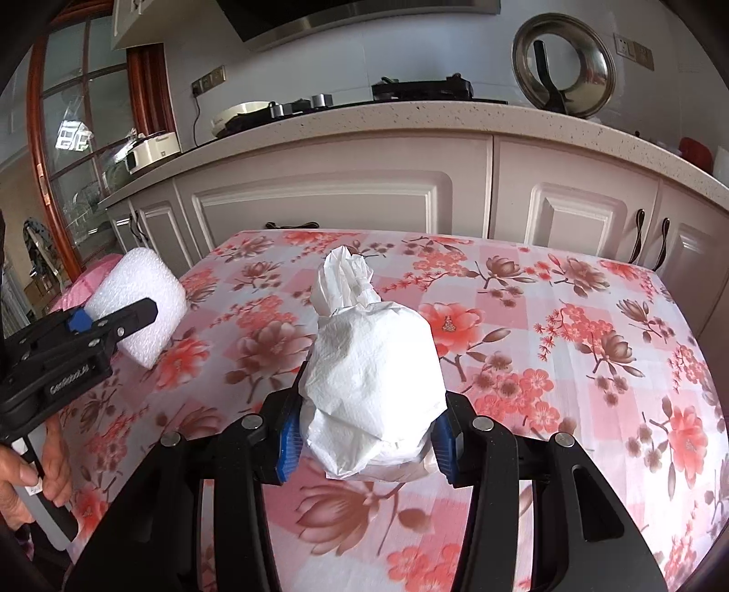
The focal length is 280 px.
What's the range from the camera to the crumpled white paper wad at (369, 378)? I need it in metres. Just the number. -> 0.088
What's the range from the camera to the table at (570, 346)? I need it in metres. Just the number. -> 0.215
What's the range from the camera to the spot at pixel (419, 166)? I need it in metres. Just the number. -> 0.382
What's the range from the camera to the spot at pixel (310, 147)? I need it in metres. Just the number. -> 0.415
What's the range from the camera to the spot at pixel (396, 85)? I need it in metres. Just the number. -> 0.470
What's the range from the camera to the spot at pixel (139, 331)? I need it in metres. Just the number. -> 0.155
